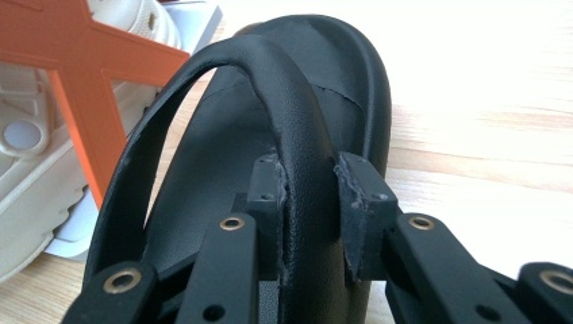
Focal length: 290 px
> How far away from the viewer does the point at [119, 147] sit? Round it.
19 centimeters
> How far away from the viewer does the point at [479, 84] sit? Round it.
19 centimeters
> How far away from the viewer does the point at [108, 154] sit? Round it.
18 centimeters
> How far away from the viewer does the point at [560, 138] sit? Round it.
16 centimeters
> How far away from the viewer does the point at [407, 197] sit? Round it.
16 centimeters
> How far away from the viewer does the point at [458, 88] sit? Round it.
19 centimeters
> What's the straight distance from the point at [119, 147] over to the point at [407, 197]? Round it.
18 centimeters
